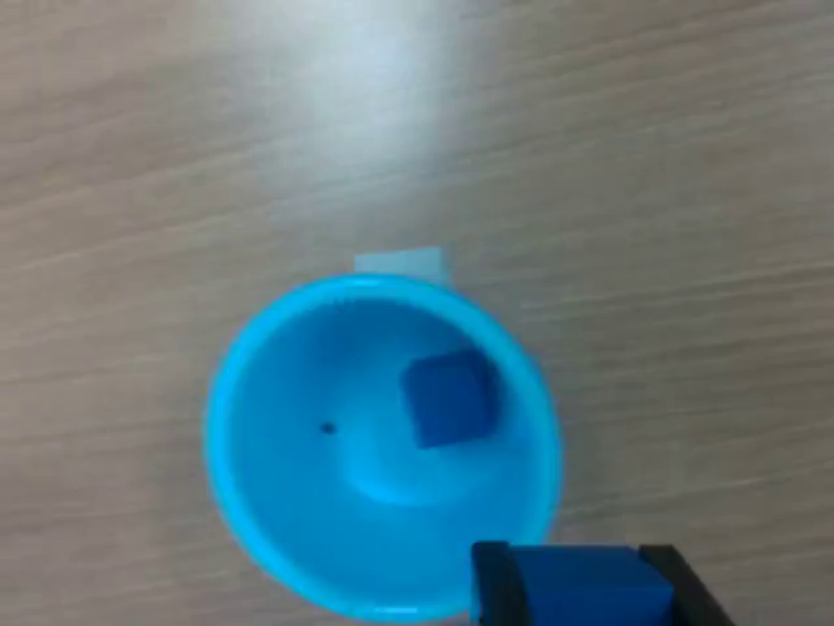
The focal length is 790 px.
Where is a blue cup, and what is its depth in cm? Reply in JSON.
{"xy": [362, 518], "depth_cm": 28.0}
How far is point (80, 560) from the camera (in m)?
0.32
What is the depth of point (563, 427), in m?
0.29
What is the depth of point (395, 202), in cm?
28.5
